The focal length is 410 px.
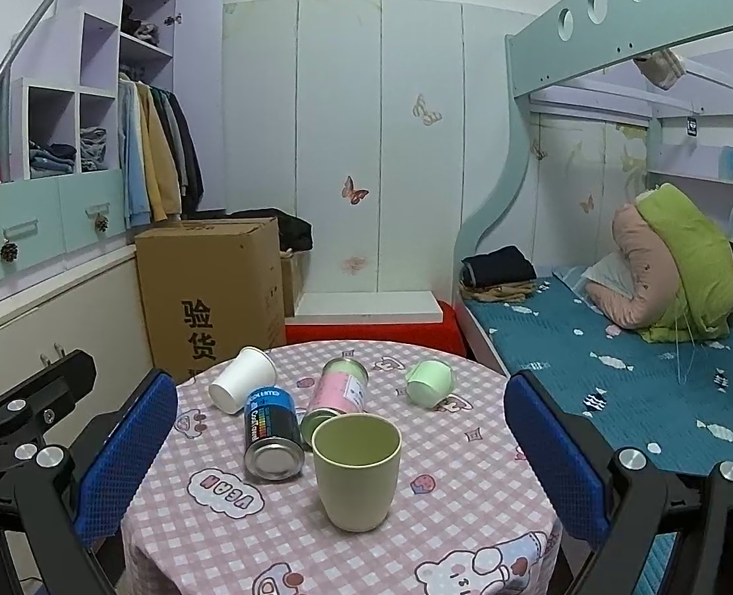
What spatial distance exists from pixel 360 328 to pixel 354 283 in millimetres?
405

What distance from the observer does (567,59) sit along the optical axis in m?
1.107

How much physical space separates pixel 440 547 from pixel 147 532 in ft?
0.943

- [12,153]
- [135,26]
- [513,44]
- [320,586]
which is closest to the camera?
[320,586]

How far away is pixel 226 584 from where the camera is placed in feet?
0.914

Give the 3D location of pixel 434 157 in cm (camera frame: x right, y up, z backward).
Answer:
(32.9, 65.1, -182.1)

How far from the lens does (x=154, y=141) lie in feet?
4.330

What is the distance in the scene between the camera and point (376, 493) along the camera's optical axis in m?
0.328

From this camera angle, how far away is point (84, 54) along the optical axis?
1081mm

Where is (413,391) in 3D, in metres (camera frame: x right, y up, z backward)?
(0.067, -0.133, -0.562)

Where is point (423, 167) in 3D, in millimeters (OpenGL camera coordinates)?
(274, 608, -1835)

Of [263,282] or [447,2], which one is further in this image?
[447,2]

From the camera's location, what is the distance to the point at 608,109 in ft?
5.519

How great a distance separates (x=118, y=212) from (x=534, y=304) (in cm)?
171.9

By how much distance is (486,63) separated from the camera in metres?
1.667

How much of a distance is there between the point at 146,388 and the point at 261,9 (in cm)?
207.1

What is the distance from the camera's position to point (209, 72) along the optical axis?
5.198 feet

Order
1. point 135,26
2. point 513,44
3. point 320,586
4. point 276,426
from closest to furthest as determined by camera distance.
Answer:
1. point 320,586
2. point 276,426
3. point 135,26
4. point 513,44

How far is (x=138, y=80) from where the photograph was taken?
1511mm

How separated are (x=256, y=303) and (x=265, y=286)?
0.088m

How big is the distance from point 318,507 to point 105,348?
1008 mm

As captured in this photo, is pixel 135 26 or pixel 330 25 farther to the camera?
pixel 330 25

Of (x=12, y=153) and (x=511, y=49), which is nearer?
(x=12, y=153)
